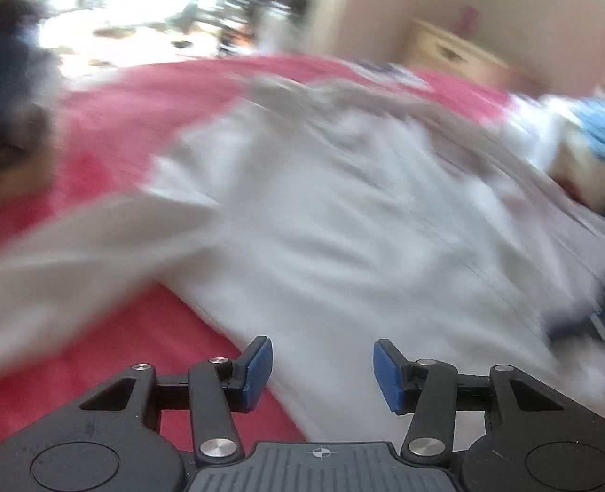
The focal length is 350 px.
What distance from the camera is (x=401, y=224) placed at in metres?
0.320

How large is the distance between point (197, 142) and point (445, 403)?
0.329 metres

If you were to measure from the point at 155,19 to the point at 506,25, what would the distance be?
2.423 m

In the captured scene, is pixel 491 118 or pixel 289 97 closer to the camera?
pixel 289 97

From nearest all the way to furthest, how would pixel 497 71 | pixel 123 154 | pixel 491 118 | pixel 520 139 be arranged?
pixel 123 154
pixel 520 139
pixel 491 118
pixel 497 71

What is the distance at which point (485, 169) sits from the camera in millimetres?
422

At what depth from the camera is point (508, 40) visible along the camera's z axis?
1331 mm

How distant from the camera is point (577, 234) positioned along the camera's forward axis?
39.0 cm

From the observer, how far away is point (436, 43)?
1.318m

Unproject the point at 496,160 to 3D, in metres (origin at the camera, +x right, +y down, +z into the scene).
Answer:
(0.277, -0.127, 0.446)

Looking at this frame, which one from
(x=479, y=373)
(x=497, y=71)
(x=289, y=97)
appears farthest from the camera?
(x=497, y=71)

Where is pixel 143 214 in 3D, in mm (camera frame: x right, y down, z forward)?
(-115, -23, 237)

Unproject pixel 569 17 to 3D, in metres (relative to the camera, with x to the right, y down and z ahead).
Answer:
(1.173, -1.069, 0.992)

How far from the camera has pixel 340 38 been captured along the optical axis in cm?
147.0

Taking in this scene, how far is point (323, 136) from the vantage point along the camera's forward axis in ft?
1.319

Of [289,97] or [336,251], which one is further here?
[289,97]

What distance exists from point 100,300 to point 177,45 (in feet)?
6.960

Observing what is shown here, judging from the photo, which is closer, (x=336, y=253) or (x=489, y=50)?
(x=336, y=253)

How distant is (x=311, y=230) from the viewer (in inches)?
11.50

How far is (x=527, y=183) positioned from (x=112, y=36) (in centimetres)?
284.9

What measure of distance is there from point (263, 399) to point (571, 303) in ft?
1.041

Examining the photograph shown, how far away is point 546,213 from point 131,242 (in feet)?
1.564

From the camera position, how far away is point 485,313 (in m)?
0.258
